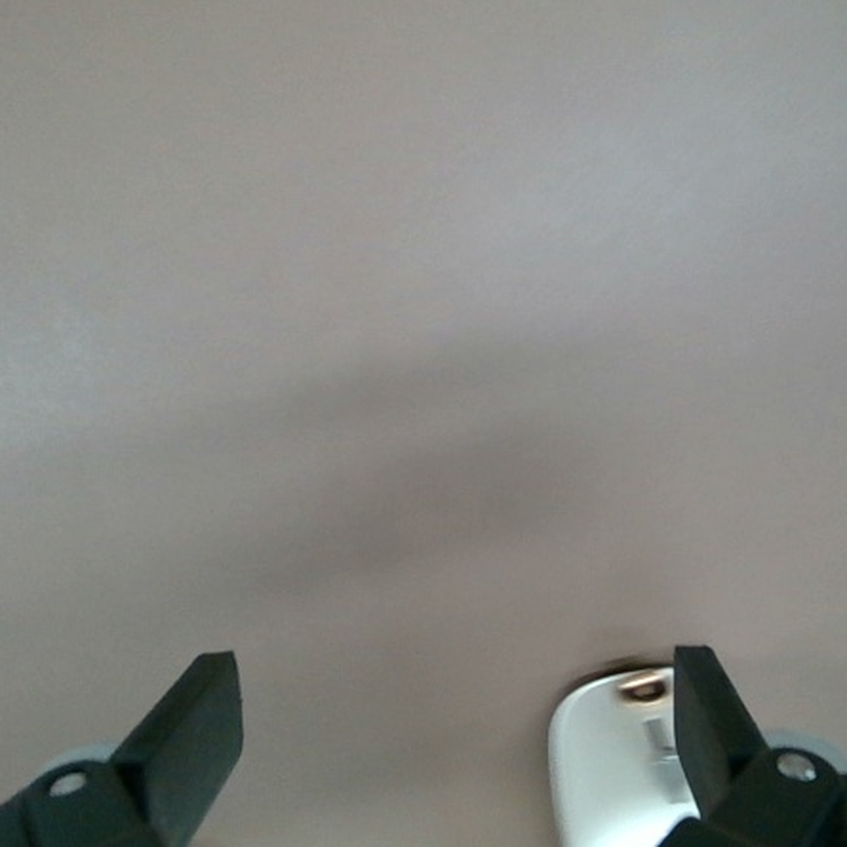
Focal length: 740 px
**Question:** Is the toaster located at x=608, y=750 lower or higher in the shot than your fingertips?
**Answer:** lower

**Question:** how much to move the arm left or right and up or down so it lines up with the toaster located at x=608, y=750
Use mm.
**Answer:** right: 78 mm / down: 204 mm

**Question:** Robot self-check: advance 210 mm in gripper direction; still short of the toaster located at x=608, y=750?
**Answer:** yes

